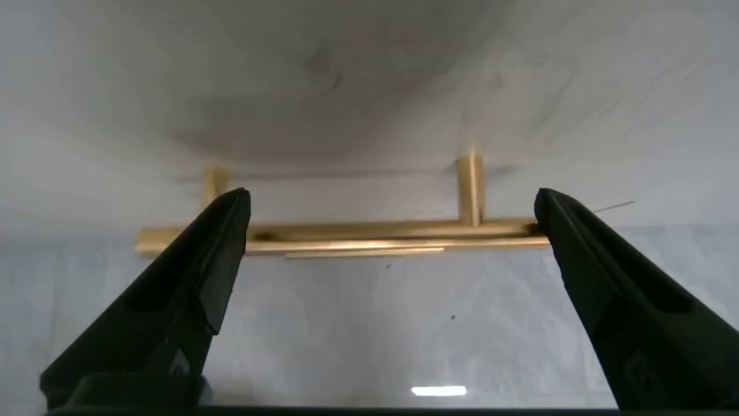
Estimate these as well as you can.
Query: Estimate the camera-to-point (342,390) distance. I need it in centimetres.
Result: About 52.2 cm.
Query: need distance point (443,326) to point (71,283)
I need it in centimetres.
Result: The distance is about 55.6 cm.
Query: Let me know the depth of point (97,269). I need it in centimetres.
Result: Approximately 56.3 cm.
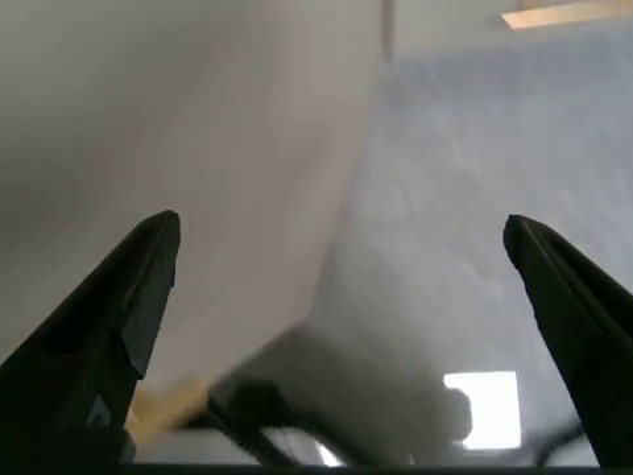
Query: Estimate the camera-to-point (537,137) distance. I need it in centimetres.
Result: About 68.2 cm.
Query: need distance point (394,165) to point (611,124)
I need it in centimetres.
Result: The distance is about 33.5 cm.
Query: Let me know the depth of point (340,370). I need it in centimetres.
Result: Approximately 71.4 cm.
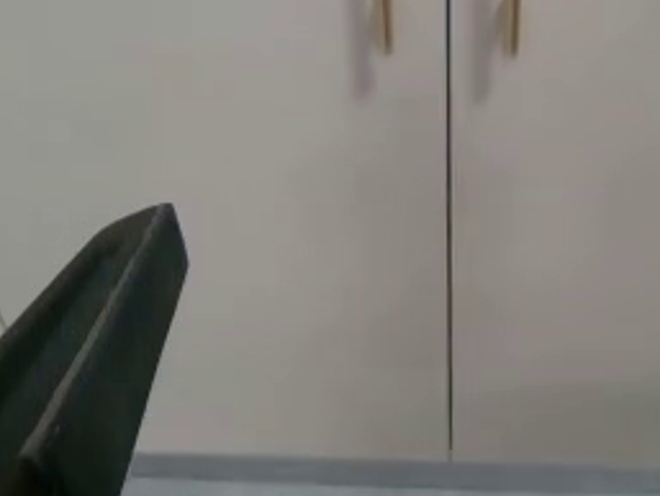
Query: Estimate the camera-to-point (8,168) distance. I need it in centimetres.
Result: About 67.1 cm.
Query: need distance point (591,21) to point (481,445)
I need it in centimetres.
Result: The distance is about 43.2 cm.
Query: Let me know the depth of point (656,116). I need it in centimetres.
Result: Approximately 56.4 cm.
